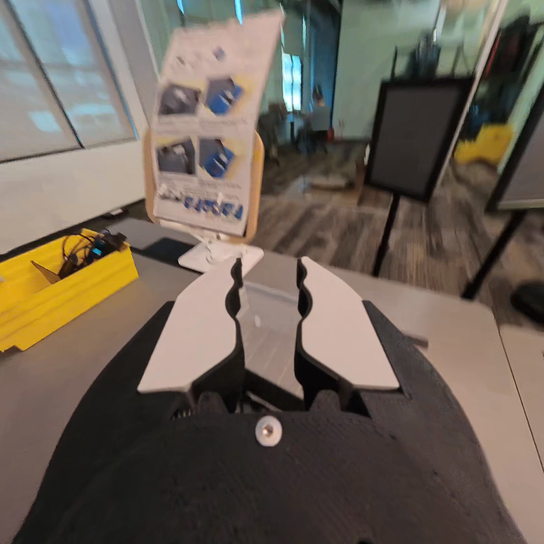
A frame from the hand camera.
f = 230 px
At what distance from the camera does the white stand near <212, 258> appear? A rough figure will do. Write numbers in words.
Sixty-eight centimetres
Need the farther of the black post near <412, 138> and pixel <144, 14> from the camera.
Pixel <144, 14>
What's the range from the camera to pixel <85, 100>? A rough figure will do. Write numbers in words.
Two hundred fifty-three centimetres
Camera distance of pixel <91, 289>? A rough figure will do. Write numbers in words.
Fifty-three centimetres
